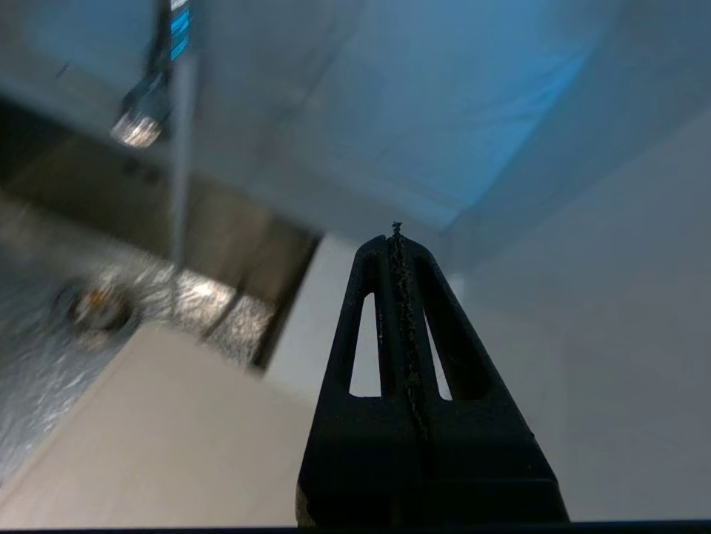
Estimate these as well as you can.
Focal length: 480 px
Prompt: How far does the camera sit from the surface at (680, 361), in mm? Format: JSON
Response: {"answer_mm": 225}

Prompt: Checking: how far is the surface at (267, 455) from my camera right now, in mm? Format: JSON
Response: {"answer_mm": 434}

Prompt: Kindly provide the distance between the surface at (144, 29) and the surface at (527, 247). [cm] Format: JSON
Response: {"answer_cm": 54.7}

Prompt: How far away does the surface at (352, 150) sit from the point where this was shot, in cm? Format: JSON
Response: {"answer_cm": 64.6}

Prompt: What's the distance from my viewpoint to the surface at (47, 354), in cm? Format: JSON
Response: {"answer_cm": 61.4}

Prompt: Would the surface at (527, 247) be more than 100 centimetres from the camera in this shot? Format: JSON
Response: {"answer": false}

